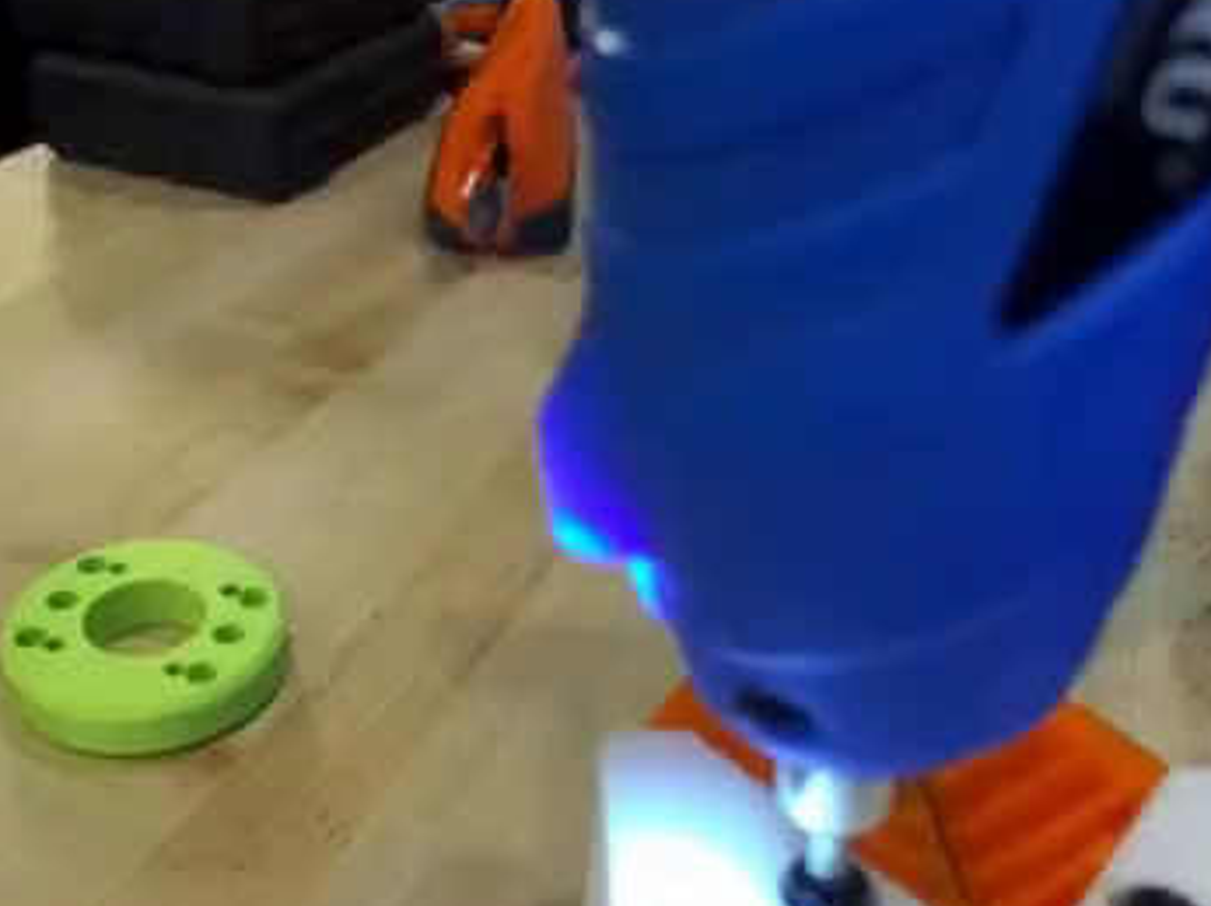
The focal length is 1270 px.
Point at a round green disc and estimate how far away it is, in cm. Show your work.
Pixel: (145, 641)
Edge pixels: (1, 647), (285, 647)
Size in the image = 285 - 1 = 284 px
Real size ≈ 8.6 cm
Depth = focal length * real size / size in the image = 1270 * 8.6 / 284 = 38.5 cm
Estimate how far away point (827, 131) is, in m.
0.091
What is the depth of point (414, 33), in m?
0.835
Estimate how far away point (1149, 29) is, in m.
0.088
